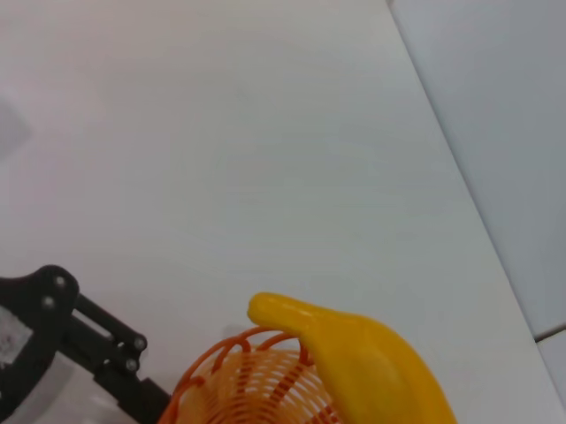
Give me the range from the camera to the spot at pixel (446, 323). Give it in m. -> 0.344 m.
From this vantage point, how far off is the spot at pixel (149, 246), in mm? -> Maybe 280 mm.
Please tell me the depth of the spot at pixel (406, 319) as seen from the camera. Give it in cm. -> Approximately 33.1 cm.
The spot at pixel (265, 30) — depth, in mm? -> About 437 mm from the camera.
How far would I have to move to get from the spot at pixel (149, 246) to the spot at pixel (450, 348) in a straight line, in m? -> That's roughly 0.193 m.
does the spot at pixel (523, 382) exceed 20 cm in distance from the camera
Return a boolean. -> true
